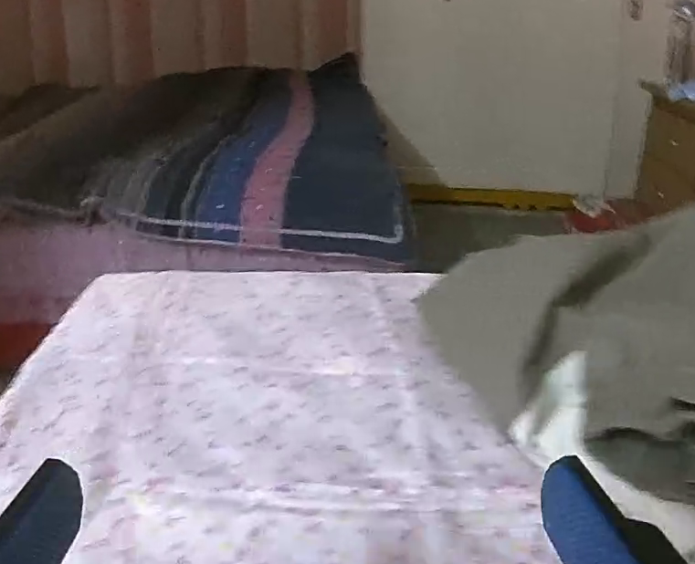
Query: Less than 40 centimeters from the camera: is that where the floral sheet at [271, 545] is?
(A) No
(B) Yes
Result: (B)
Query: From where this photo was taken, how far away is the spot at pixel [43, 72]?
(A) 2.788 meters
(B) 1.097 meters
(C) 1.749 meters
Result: (A)
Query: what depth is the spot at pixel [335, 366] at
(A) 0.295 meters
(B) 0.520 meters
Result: (A)
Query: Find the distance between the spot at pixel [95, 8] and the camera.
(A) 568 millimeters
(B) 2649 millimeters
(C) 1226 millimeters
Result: (B)
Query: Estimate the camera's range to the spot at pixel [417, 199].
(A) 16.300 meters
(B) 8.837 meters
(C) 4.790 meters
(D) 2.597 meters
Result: (D)
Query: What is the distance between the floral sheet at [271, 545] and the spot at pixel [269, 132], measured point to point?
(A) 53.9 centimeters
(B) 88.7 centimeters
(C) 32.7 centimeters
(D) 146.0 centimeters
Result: (D)
